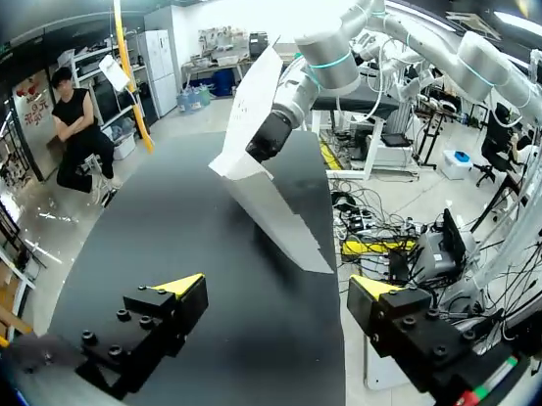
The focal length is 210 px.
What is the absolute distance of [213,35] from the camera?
345.0 cm

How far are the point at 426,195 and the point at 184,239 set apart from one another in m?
2.016

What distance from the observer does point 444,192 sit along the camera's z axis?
1.566 metres

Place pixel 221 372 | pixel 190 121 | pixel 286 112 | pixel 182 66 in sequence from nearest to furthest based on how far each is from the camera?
1. pixel 221 372
2. pixel 286 112
3. pixel 190 121
4. pixel 182 66

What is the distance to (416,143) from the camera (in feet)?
5.986

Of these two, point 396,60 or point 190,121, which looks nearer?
point 396,60

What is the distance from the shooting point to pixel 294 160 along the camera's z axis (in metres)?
0.625

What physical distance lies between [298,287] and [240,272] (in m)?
0.110

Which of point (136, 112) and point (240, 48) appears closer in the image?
point (136, 112)

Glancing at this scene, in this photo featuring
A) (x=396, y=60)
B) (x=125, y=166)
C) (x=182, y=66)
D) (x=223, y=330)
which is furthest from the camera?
(x=182, y=66)

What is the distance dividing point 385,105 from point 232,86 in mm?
3734

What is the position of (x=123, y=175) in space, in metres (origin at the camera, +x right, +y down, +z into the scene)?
(-1.849, -0.343, 2.089)

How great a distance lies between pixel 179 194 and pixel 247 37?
469.8cm

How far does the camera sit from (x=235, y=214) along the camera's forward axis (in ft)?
1.551

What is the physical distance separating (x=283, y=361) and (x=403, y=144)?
1.954 m

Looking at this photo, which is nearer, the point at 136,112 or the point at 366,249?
the point at 136,112

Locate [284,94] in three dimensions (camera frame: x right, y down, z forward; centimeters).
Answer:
(2.9, -24.6, 42.1)

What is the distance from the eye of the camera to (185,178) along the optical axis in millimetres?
593

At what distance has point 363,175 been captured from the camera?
171.2 cm

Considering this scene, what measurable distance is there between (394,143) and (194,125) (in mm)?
2740

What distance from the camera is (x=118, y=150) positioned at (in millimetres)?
2292

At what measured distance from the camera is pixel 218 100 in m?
3.859

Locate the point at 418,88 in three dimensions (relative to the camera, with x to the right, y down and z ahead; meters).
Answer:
(1.234, -0.975, 1.209)
